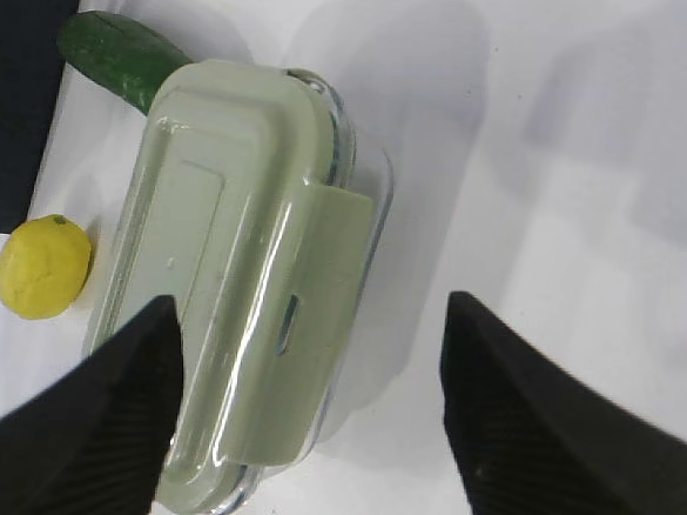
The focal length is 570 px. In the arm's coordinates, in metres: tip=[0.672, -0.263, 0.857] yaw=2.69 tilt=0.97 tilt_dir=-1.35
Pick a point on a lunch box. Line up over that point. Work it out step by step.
Lunch box: at (247, 281)
Going straight down, the gripper lands at: (486, 344)
Error right in the picture ≈ -0.045 m
Error up in the picture ≈ 0.018 m
Picture right, in the arm's axes = (cos(yaw), sin(yaw)) = (cos(2.69), sin(2.69)) = (-0.900, 0.436)
Picture up, in the arm's axes = (-sin(yaw), cos(yaw)) = (-0.436, -0.900)
Move = error right × picture right + error up × picture up = -0.045 × (-0.900, 0.436) + 0.018 × (-0.436, -0.900) = (0.033, -0.036) m
Target = tip + move = (0.672, -0.263) + (0.033, -0.036) = (0.705, -0.299) m
Length of the move = √(0.033² + (-0.036)²) = 0.049 m
Lined up before moving (within 0.02 m)? 0.049 ≥ 0.02, so no
